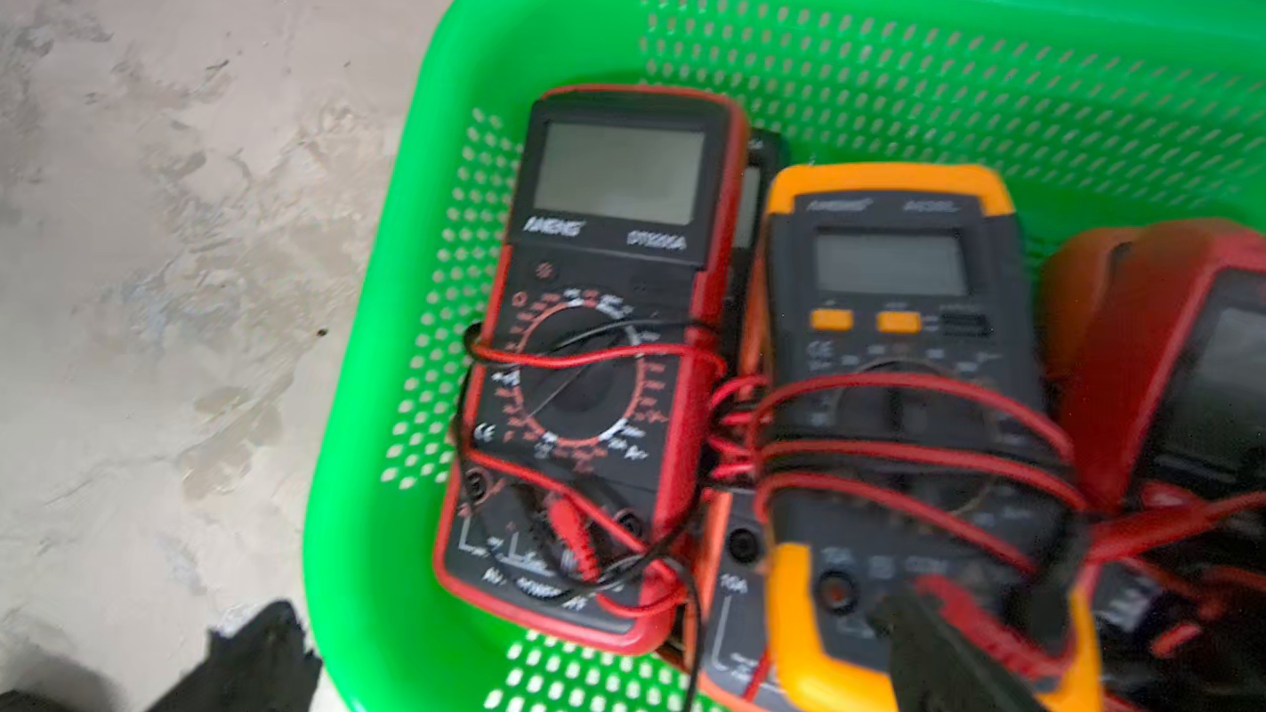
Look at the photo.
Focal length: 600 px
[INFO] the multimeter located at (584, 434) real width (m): 0.088
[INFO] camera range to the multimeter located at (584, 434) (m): 0.207
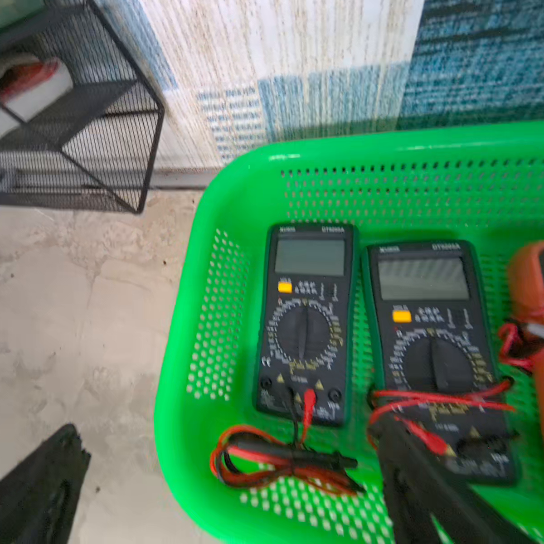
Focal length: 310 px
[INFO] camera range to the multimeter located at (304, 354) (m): 0.260
